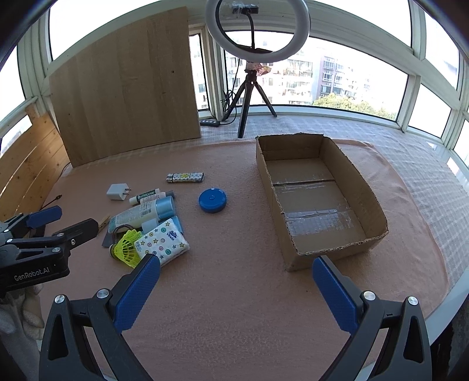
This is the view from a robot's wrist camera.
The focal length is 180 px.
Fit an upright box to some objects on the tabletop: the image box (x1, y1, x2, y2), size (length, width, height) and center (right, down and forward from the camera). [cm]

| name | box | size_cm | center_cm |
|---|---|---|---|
| cardboard box | [256, 133, 388, 271] | [26.9, 18.7, 6.6] | [14.2, -0.6, 29.5] |

